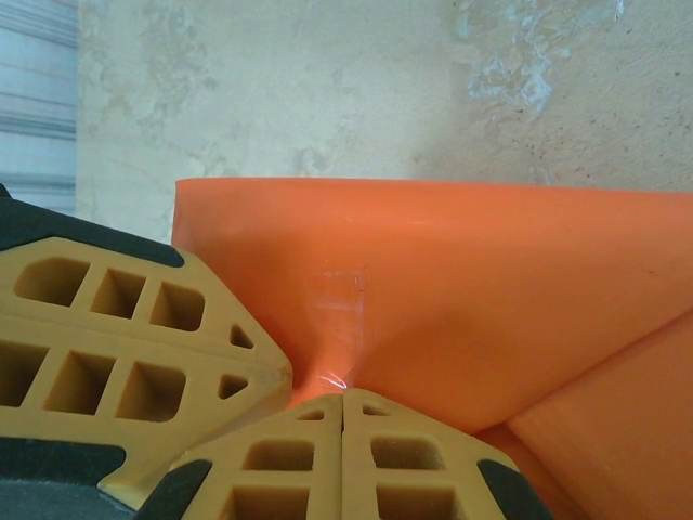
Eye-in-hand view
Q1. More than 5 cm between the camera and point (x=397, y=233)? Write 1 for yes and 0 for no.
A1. 1

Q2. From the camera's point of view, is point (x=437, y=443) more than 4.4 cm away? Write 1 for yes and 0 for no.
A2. 1

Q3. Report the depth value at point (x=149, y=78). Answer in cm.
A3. ~41.3 cm.

